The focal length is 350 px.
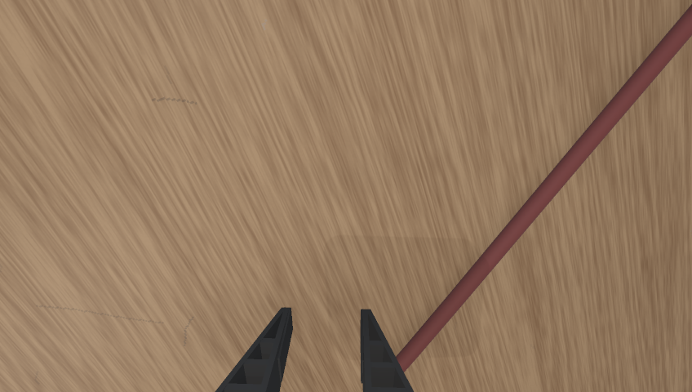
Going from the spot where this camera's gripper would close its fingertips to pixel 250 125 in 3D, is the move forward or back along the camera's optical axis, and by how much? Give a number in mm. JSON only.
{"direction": "back", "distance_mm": 22}

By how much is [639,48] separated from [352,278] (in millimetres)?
138

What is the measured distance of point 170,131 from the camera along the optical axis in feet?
0.373

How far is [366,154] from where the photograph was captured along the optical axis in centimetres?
12.7

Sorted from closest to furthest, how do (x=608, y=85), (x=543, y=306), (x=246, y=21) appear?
(x=246, y=21) < (x=608, y=85) < (x=543, y=306)

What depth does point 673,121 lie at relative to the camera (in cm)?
14.3

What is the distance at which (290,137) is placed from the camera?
0.120 metres

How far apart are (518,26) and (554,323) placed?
133 millimetres

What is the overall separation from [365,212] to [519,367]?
0.116m

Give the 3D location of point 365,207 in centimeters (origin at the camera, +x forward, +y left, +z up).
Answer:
(13.3, -0.8, -0.4)

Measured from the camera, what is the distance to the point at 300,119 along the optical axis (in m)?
0.119

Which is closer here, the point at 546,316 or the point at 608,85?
the point at 608,85

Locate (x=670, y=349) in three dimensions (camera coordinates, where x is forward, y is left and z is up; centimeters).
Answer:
(18.7, -17.2, -8.1)

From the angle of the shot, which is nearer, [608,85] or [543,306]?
[608,85]

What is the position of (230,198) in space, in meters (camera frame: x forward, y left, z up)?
(0.123, 0.040, -0.001)

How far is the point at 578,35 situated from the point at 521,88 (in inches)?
1.03

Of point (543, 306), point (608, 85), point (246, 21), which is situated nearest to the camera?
point (246, 21)

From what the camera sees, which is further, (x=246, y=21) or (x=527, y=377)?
(x=527, y=377)

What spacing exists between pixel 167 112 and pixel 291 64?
0.138 ft

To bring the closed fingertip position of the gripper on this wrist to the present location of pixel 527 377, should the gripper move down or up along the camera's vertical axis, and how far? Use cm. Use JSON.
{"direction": "down", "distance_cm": 4.2}

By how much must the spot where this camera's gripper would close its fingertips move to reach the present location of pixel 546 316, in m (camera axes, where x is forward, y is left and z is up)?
(0.027, -0.101, -0.008)

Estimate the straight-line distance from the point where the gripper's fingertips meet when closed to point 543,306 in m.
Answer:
0.102

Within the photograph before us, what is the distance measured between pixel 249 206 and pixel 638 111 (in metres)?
0.155

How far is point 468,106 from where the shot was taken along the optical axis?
5.00 inches

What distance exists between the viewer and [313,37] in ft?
0.367

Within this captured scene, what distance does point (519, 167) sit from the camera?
0.138 m

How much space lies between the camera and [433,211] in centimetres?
13.8
